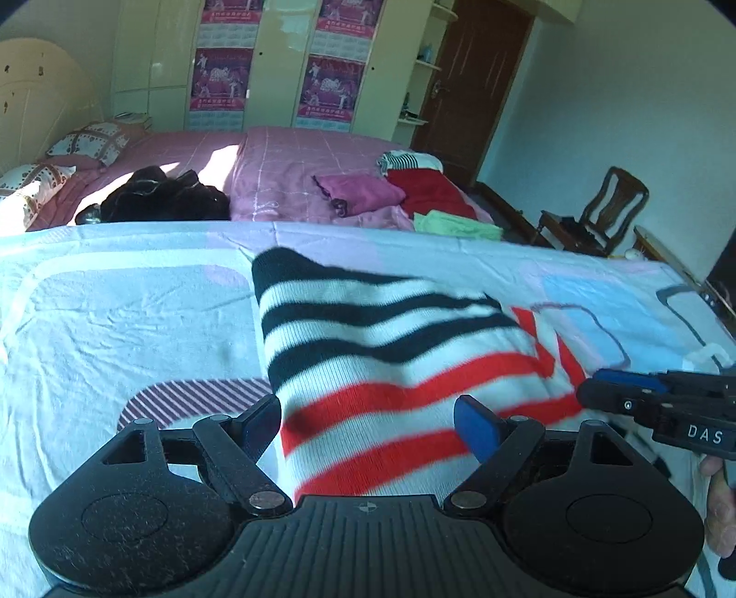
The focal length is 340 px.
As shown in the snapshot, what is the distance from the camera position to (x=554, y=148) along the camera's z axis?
235.0cm

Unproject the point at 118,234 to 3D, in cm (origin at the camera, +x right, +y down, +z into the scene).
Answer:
(-24.6, -8.2, 26.5)

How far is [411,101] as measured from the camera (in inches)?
98.99

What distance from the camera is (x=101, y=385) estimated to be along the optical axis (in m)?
0.161

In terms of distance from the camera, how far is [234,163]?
47.18 inches

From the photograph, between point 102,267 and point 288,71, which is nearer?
point 102,267

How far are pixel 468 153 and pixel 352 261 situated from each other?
332.0cm

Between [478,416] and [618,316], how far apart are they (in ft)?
1.326

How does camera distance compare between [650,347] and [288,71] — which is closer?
[650,347]

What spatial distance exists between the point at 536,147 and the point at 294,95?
6.852ft

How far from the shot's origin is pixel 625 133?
1660 mm

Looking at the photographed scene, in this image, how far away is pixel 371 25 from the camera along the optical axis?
165.7 cm

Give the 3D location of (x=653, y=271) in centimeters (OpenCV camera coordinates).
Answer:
(62.8, -10.5, 56.2)

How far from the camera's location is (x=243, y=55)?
5.281 ft

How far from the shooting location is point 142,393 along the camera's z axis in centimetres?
17.0

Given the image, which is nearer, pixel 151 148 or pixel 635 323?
pixel 635 323

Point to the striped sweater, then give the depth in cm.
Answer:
(369,359), 16.8 cm

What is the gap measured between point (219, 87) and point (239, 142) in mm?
820
